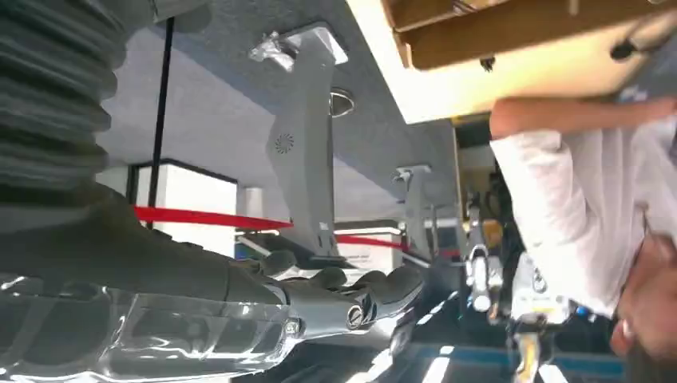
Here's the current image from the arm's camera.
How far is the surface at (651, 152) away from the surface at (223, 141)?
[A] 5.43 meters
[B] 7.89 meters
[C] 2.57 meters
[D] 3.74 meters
C
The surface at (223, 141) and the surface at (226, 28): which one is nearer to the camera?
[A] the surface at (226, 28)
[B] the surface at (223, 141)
A
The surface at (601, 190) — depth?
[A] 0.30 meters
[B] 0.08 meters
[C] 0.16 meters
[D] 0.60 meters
D
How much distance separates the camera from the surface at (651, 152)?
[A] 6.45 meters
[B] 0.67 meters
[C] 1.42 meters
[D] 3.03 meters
B
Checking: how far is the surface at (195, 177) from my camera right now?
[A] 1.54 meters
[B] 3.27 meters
B
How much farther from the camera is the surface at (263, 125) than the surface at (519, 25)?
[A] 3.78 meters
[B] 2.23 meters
B
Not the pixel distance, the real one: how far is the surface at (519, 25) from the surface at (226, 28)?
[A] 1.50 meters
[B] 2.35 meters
A
